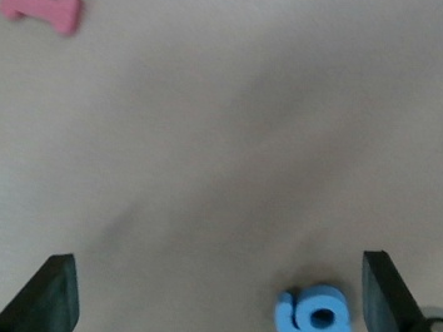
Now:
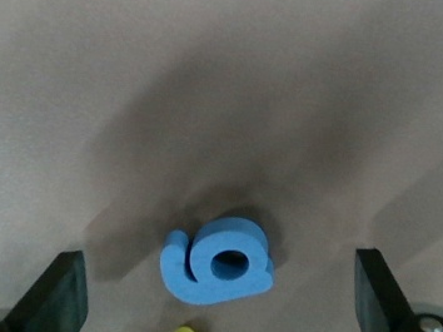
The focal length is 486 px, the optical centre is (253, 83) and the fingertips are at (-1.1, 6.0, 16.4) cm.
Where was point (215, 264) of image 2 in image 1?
[312, 318]
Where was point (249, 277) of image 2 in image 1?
[335, 328]
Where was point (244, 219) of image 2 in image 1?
[332, 287]
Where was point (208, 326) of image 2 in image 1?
out of view
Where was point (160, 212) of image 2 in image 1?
[275, 279]
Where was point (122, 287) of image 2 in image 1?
[243, 329]
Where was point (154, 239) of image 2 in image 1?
[270, 298]
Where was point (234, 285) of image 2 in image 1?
out of view
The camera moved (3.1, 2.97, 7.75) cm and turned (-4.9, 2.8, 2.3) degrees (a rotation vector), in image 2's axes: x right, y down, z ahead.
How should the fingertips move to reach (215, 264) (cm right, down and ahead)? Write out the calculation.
Same point in image 1: (312, 318)
Lens distortion: small
With the camera's turn undone = (312, 318) rotated by (4.9, -2.8, -2.3) degrees = (294, 266)
Parallax in x = 294 - 215 = 79 px
Pixels from centre = 294 - 253 = 41 px
Depth = (focal length * move right - pixels from centre * move ahead) / parallax = (486 * 3.1 - 41 * 7.75) / 79 = (1506.6 - 317.75) / 79 = 1188.85 / 79 = 15.0 cm
Right of the camera = (x - centre x) * depth / focal length = (215 - 253) * 15.0 / 486 = -1.2 cm
Down from the camera = (y - centre y) * depth / focal length = (264 - 83) * 15.0 / 486 = 5.6 cm
From the fingertips = (right, down, depth) - fingertips = (-1.2, 5.6, 15.0) - (-1.1, 6.0, 16.4) = (-0.1, -0.4, -1.4) cm
Would the fingertips close on that exact spot? yes
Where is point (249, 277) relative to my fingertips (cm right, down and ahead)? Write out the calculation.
Same point in image 1: (335, 328)
Lens distortion: small
With the camera's turn undone = (335, 328) rotated by (4.9, -2.8, -2.3) degrees = (317, 274)
Parallax in x = 317 - 249 = 68 px
Pixels from centre = 317 - 253 = 64 px
Depth = (focal length * move right - pixels from centre * move ahead) / parallax = (486 * 3.1 - 64 * 7.75) / 68 = (1506.6 - 496) / 68 = 1010.6 / 68 = 14.9 cm
Right of the camera = (x - centre x) * depth / focal length = (249 - 253) * 14.9 / 486 = -0.1 cm
Down from the camera = (y - centre y) * depth / focal length = (277 - 83) * 14.9 / 486 = 5.9 cm
From the fingertips = (right, down, depth) - fingertips = (-0.1, 5.9, 14.9) - (-1.1, 6.0, 16.4) = (1.0, -0.1, -1.5) cm
Would the fingertips close on that exact spot? yes
